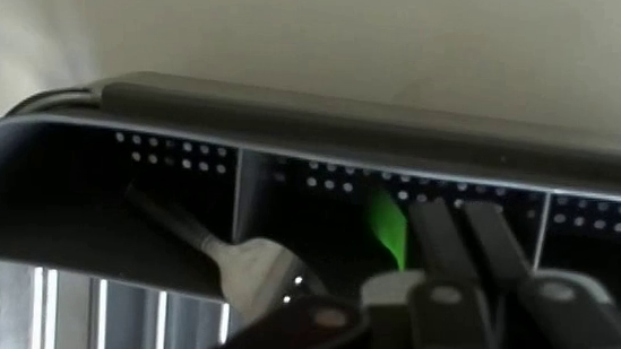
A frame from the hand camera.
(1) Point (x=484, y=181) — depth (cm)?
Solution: about 23.9 centimetres
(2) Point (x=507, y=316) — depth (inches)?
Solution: about 5.5 inches
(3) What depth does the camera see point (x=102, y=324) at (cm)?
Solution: about 40.9 centimetres
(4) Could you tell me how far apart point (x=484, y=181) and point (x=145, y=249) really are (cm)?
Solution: about 12.1 centimetres
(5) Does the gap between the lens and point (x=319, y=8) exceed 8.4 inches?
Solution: yes
